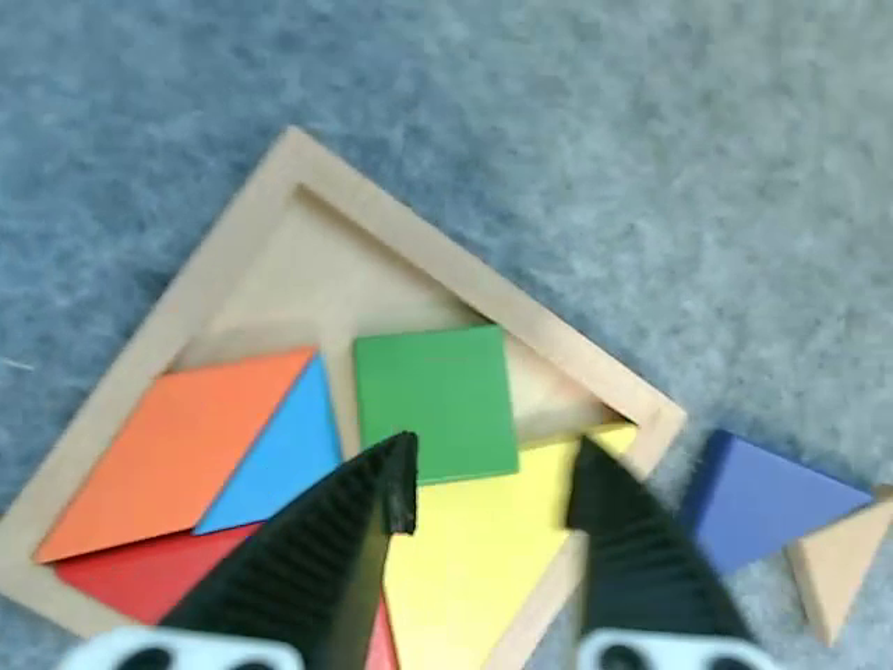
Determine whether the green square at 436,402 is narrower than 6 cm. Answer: yep
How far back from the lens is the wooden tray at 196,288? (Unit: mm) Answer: 141 mm
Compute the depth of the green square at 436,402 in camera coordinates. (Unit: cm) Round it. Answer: 15 cm
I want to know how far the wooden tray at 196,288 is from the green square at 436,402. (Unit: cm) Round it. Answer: 6 cm
